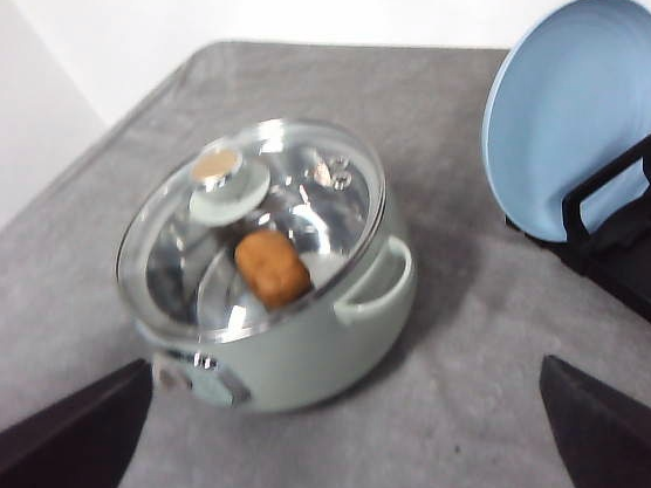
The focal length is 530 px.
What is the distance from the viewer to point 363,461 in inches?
16.48

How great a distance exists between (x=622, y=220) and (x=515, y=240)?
9.3 cm

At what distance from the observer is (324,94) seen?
0.80 metres

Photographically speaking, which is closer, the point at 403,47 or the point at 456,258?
the point at 456,258

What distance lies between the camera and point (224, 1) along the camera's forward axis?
967 mm

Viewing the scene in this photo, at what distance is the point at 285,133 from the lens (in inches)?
20.03

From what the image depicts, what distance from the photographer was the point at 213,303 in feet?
1.71

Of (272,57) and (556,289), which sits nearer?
(556,289)

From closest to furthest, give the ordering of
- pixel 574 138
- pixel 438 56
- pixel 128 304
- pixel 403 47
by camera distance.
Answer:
pixel 128 304 → pixel 574 138 → pixel 438 56 → pixel 403 47

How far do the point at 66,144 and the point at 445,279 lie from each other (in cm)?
138.1

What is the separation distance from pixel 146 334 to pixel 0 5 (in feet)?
4.19

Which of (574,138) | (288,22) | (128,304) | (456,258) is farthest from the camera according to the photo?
(288,22)

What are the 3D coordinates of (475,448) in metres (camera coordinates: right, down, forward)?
(0.113, 0.154, 0.395)

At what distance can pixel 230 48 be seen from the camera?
101.2 cm

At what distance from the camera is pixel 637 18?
423mm

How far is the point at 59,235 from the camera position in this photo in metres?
0.78

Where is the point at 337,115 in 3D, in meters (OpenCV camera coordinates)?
(0.018, -0.183, 0.753)

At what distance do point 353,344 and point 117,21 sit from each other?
3.548ft

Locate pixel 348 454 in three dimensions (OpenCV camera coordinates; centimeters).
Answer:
(1.9, 17.0, 42.7)

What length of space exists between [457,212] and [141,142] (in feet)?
1.86

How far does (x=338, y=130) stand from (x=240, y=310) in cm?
19.8

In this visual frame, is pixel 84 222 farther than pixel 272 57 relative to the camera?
No

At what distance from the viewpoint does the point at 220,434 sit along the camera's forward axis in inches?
18.91
